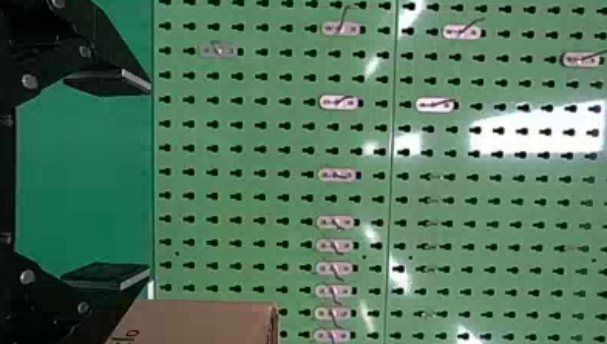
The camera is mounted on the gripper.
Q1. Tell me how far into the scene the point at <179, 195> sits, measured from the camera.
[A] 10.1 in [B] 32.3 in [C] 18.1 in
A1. B

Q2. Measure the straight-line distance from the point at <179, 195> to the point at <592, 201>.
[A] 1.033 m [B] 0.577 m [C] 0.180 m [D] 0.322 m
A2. A

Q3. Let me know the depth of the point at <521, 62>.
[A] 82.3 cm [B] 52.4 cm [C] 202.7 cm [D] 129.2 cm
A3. A

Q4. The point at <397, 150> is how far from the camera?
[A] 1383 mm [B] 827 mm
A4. B

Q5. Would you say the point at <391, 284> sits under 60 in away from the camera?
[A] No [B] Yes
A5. B

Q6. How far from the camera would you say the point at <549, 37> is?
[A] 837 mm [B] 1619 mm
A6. A

